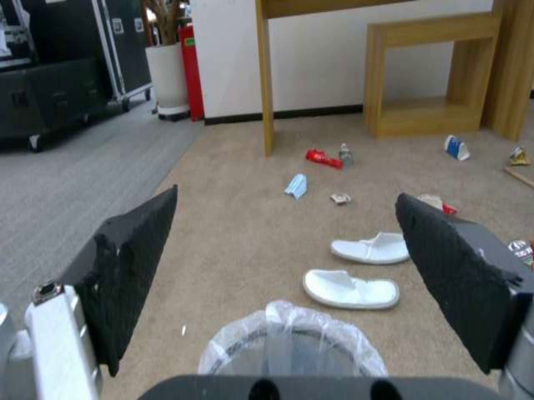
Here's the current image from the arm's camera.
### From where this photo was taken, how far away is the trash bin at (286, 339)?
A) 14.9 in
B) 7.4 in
A

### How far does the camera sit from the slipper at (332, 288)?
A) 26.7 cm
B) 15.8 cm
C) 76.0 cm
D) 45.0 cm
C

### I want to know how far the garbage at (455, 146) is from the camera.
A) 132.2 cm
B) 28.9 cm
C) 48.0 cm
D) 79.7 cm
A

